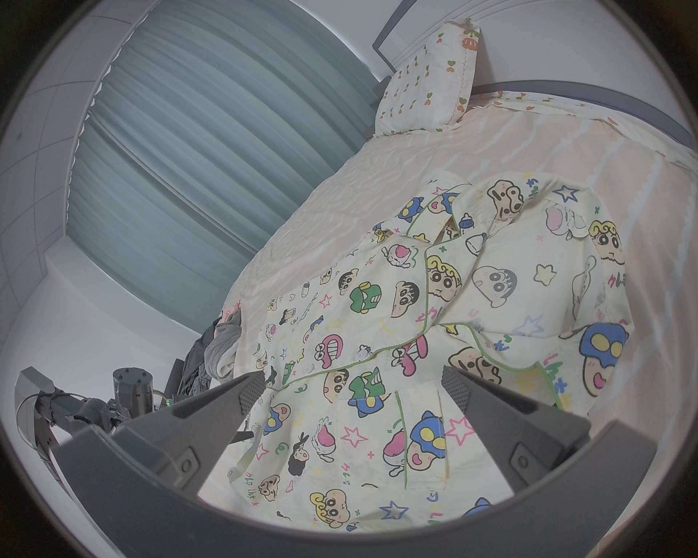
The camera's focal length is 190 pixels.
Measure how far the surface at [356, 385] and the surface at [411, 346] are from each other. Give it in mm.
It comes to 77 millimetres.
I'd like the distance from the camera to the surface at [422, 411]. Give it in mm.
Depth: 139 millimetres.
Is the surface at [464, 432] nearer the camera than the surface at [191, 194], or is it the reverse?
That's the surface at [464, 432].
